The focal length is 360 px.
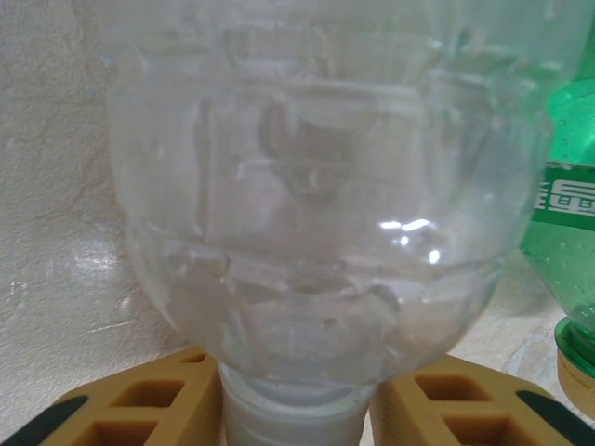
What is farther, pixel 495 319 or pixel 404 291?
pixel 495 319

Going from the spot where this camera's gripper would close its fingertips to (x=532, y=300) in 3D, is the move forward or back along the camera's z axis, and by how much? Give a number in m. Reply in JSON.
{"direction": "forward", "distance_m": 0.034}

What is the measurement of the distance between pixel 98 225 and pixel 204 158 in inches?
1.67

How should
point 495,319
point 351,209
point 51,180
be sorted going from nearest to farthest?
point 351,209, point 51,180, point 495,319

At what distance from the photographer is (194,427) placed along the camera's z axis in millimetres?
61

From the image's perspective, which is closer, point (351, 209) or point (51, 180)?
point (351, 209)

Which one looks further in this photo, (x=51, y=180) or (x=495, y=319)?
(x=495, y=319)

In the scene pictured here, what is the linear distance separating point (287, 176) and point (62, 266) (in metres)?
0.065

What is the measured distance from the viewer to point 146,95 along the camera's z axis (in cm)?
7.0

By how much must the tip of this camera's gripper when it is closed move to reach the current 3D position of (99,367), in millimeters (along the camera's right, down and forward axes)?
(-54, 6, 5)

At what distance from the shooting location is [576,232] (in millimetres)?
74

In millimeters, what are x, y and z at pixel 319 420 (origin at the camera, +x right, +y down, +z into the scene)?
(5, 37, 66)

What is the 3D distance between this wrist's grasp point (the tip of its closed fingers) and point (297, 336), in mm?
37

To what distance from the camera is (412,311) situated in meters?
0.062

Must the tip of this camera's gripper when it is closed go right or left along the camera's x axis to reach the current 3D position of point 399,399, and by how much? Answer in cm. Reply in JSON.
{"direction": "right", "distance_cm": 1.8}

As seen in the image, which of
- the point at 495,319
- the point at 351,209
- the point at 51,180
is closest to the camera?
the point at 351,209

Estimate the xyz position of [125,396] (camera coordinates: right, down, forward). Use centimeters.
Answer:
(-3.2, 3.3, 6.7)

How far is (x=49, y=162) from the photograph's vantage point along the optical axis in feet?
0.265

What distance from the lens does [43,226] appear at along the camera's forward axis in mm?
85

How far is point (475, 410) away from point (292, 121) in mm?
56

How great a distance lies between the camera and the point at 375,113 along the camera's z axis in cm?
6.3

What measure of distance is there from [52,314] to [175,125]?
2.49 inches

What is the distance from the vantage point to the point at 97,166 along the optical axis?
8.3 centimetres

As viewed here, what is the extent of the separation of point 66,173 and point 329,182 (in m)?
0.062

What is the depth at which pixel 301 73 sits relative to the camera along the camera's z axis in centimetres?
6.5

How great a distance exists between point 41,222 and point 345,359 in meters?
0.075

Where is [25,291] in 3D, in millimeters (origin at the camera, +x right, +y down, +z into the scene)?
(-66, 17, 88)
